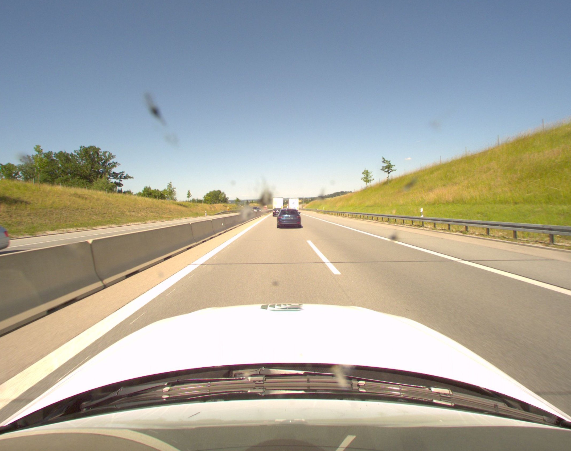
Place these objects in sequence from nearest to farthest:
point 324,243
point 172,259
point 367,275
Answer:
point 367,275, point 172,259, point 324,243

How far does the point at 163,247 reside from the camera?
27.2 feet

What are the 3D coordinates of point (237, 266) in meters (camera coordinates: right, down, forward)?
(-1.27, 1.05, 6.81)

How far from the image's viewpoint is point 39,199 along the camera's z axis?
82.7 ft

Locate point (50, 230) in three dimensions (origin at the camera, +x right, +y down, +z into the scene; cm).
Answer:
(-1080, 21, 1156)

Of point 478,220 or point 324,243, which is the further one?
point 478,220

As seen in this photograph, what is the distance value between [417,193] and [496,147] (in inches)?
367

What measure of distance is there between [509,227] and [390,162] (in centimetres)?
3698

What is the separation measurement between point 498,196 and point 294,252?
1485 centimetres

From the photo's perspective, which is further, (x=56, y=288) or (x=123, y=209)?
(x=123, y=209)

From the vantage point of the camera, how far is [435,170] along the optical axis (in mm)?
33879

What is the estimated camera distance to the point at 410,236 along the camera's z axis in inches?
512

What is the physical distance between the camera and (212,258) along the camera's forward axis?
7.98 metres

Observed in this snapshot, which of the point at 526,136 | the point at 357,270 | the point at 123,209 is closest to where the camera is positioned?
the point at 357,270

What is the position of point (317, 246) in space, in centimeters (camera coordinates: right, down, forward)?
(123, 77, 1018)

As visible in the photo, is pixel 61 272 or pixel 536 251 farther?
pixel 536 251

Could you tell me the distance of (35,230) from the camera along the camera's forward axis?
10.8m

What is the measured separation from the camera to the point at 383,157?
4432cm

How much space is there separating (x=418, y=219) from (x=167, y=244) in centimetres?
1587

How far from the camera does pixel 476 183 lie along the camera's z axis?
20663 mm

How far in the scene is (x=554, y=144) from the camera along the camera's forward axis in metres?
19.4

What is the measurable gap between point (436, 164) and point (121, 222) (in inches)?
1657

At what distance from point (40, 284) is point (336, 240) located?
32.0 feet
